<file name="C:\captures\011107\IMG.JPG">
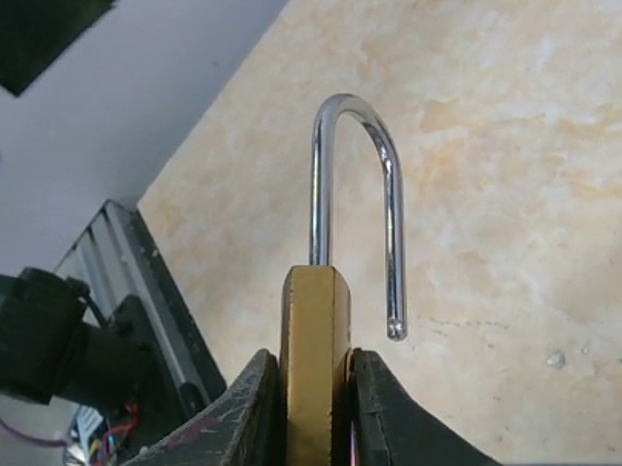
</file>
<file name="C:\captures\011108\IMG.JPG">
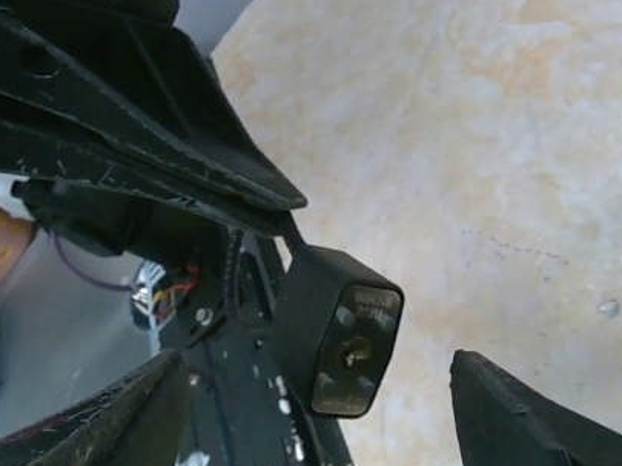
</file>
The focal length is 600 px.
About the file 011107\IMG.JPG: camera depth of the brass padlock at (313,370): 11.5 centimetres
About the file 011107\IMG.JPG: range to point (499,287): 31.5 centimetres
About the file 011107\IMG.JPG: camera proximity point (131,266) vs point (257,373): Point (257,373)
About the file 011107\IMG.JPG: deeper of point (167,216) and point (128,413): Point (167,216)
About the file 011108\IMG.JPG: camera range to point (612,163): 29.6 centimetres
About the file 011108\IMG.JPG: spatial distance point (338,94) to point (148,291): 25.0 centimetres
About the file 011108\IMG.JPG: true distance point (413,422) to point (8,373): 60.1 centimetres
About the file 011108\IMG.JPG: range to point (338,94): 48.3 centimetres
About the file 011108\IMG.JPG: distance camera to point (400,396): 33.1 centimetres
